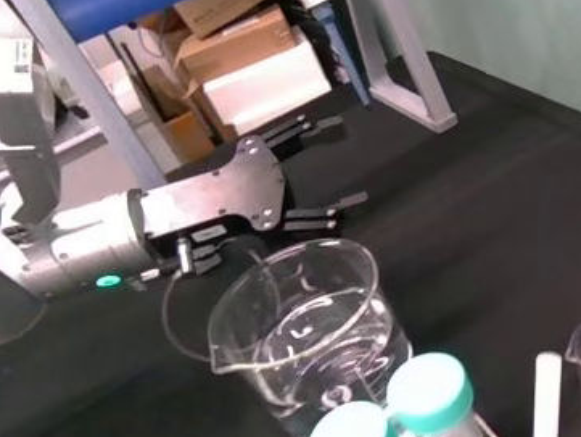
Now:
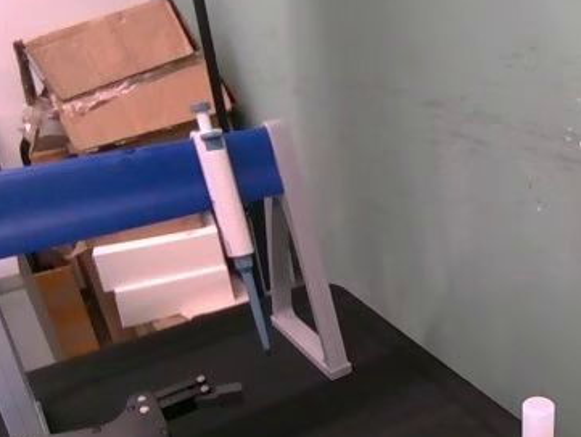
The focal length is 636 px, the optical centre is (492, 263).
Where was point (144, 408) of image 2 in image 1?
[253, 150]
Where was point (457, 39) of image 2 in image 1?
out of view
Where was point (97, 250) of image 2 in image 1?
[207, 86]
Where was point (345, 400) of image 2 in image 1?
[455, 148]
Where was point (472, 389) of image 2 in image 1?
out of view
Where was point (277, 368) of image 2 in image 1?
[384, 132]
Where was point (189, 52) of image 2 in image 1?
out of view
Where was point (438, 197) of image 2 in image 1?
out of view
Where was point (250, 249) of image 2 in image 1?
out of view
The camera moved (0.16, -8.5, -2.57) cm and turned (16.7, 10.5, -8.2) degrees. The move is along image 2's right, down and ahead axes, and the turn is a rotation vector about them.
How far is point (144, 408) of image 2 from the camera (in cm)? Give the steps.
Same point in image 1: (253, 150)
Lens distortion: small
Corrected for the turn = (253, 150) rotated by (-16.7, -10.5, 8.2) degrees = (121, 291)
Parallax in y = 291 − 408 = -117 px
Pixels from centre = 291 − 263 = 28 px
Depth = (focal length × move down − pixels from centre × move ahead) ÷ parallax = (636 × (-8.5) − 28 × (-2.57)) ÷ (-117) = (-5406 − (-71.96)) ÷ (-117) = -5334.04 ÷ (-117) = 45.6 cm
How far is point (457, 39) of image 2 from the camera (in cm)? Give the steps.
Same point in image 1: out of view, so can't triangulate
Depth by eye ≈ 97.1 cm
